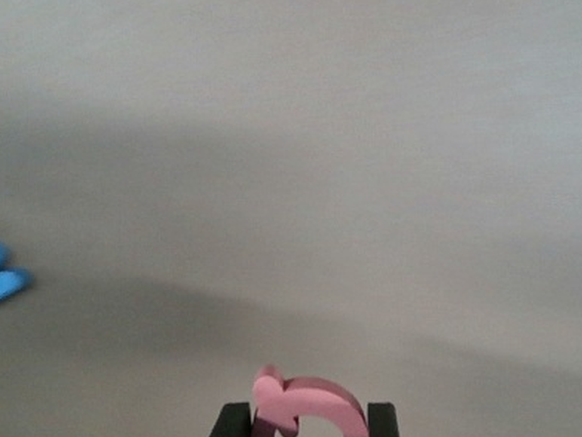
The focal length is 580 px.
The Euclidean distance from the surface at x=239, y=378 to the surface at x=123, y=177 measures 101mm.
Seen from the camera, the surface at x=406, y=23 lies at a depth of 230mm.
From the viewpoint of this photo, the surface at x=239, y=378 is 261mm away.
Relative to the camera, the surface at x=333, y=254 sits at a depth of 248mm.
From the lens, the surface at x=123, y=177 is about 252mm away.
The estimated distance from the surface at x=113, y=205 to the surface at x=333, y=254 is 97mm.
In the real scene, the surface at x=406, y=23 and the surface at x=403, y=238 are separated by 89mm, point to point.
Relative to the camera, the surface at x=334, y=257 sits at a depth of 248mm.
